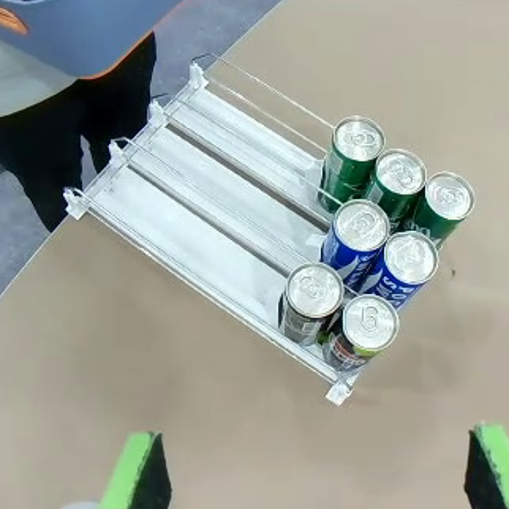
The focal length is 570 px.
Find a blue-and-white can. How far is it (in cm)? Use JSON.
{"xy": [405, 264], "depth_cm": 50.4}
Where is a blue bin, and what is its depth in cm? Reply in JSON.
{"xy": [79, 29], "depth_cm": 41.7}
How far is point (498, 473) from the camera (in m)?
0.118
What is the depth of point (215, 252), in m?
0.625
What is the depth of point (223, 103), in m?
0.695
